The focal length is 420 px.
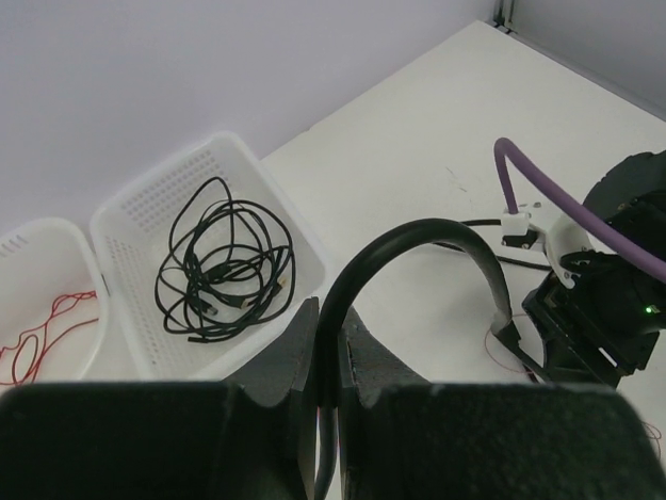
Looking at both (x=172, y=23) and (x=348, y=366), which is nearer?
(x=348, y=366)

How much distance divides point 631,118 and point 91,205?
0.830 m

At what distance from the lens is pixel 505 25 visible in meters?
0.828

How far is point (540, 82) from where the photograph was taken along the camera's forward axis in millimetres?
701

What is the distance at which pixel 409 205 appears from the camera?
640 mm

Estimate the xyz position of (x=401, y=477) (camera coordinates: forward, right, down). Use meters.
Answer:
(0.032, 0.005, 0.018)

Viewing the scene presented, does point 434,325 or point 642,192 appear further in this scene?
point 434,325

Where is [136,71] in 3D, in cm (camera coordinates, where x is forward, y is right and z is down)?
(54.2, -25.4, -23.1)

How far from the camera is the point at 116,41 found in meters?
0.506

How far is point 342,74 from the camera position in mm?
729

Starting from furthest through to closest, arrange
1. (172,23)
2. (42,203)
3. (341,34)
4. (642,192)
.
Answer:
(341,34) > (42,203) > (172,23) > (642,192)

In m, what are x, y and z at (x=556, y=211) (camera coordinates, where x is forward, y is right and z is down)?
(0.335, 0.180, -0.031)

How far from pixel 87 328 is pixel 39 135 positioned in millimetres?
299

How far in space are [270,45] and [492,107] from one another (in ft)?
1.225

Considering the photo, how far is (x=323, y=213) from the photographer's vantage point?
2.193ft

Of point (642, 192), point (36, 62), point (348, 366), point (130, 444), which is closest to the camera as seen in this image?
point (130, 444)

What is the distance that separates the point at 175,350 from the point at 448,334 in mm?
362

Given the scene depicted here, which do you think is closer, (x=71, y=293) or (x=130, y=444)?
(x=130, y=444)

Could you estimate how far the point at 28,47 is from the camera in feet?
1.521

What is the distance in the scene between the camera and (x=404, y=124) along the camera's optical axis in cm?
72.4

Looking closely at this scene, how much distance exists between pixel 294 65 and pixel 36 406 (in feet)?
2.307

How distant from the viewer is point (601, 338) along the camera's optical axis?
321 millimetres

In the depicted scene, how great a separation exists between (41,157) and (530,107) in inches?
28.64
